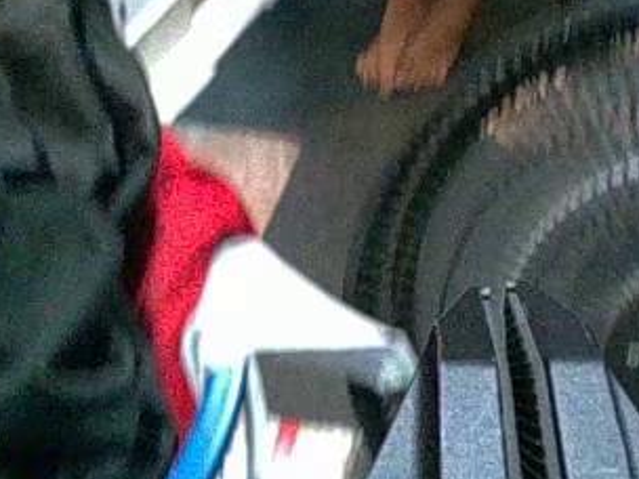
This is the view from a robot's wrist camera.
Which has the larger depth value, point (370, 40) or point (251, 171)? Reply in plain English. Answer: Farther: point (370, 40)
Distance between point (13, 200) and point (370, 40) please
(in metres) Reply in plain English. Answer: I'd say 1.216 m.
Looking at this photo, is point (320, 307) or point (32, 431) farther from where the picture was taken? Reply in plain English. Answer: The farther one is point (320, 307).
From this vantage point, how far off is point (579, 465), in metres? Reply in plain English. Answer: Maybe 0.074 m.
What's the camera's distance to point (13, 200), in metres? Reply in plain English. Answer: 0.288 m from the camera.
Point (442, 133) — depth, in metres? Reply in plain English. Answer: 0.402 m from the camera.
